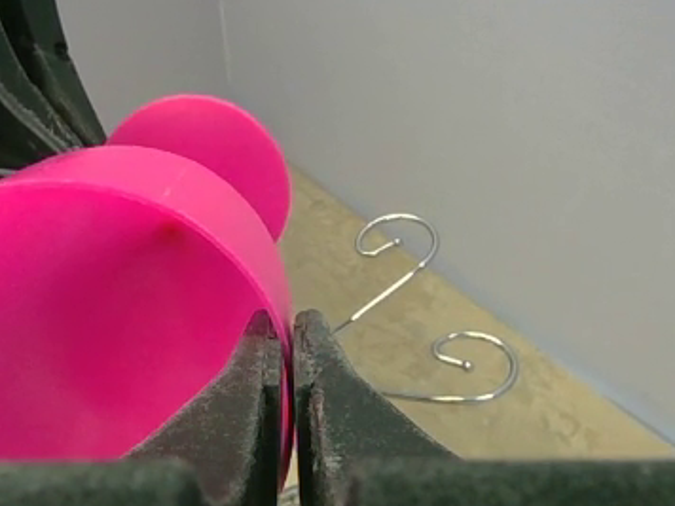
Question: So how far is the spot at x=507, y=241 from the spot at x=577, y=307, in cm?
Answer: approximately 10 cm

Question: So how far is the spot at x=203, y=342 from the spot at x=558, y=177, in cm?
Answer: approximately 59 cm

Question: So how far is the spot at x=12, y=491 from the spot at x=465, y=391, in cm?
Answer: approximately 77 cm

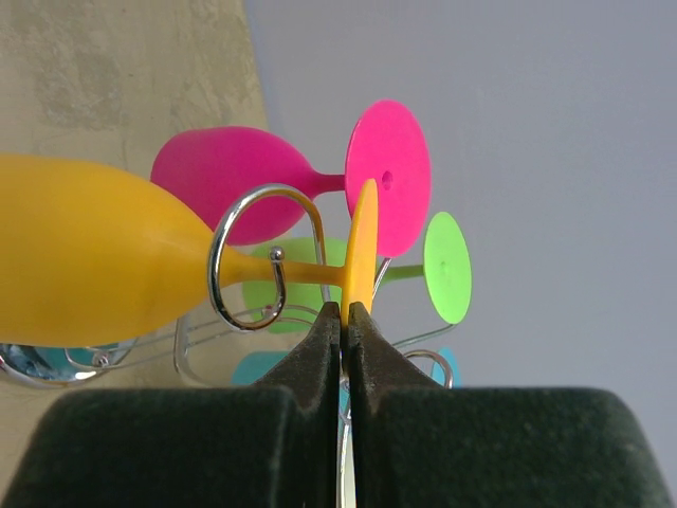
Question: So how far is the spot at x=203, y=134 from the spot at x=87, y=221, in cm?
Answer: approximately 13 cm

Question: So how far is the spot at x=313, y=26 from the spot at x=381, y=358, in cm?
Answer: approximately 56 cm

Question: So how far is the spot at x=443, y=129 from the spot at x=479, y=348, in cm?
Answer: approximately 31 cm

